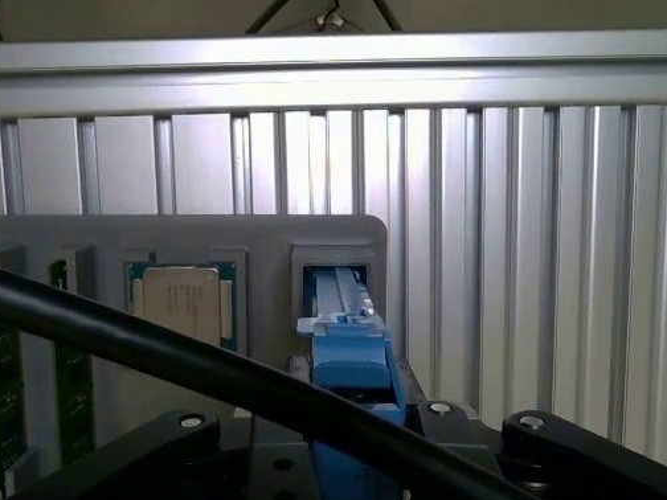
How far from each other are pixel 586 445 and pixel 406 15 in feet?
3.715

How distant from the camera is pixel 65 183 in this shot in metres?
0.260

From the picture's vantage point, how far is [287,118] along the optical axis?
26.5cm

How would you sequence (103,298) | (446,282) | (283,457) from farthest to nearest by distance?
(446,282) > (103,298) > (283,457)

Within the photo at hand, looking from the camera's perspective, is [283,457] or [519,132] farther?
[519,132]

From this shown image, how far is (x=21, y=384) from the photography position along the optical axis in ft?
0.852

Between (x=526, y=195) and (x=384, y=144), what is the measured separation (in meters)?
0.079

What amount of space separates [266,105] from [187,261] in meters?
0.089

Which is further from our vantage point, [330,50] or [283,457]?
[330,50]

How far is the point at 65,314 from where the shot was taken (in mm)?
70

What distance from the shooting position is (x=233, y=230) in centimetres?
26.1

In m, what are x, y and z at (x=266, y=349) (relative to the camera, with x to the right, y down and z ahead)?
(-0.034, 0.051, 0.266)

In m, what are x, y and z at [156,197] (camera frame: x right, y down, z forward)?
(-0.091, -0.027, 0.264)

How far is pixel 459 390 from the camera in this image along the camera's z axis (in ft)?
0.942

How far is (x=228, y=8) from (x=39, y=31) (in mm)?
398

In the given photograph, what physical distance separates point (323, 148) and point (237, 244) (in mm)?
66

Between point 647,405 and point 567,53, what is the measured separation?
0.644 feet

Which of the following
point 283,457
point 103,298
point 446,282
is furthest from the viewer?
point 446,282

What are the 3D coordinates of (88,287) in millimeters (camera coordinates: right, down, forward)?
(-119, 18, 247)

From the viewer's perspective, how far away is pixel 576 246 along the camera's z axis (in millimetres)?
283

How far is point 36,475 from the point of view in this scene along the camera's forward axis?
26.5cm

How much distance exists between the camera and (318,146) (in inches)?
10.54
